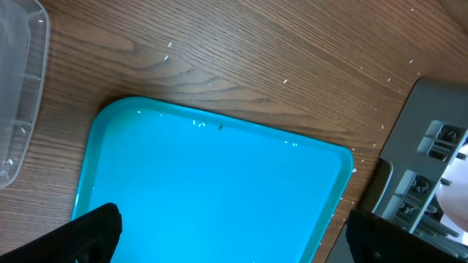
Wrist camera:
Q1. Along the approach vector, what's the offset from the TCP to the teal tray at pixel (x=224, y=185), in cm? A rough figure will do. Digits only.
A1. 20

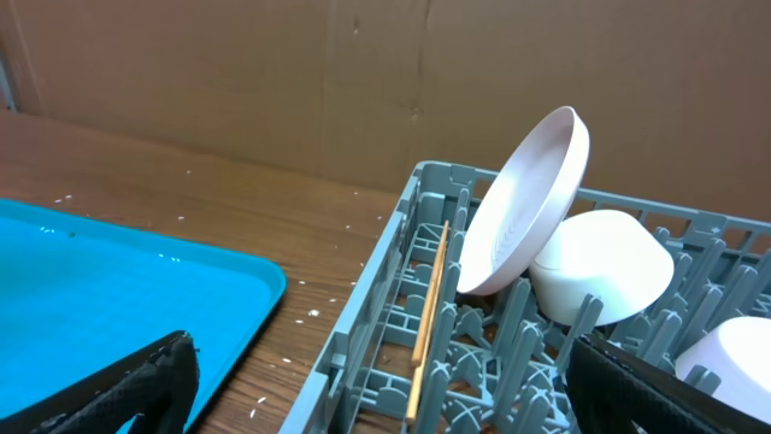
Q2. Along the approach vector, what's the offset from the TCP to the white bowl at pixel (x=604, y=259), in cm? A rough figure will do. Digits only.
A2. 20

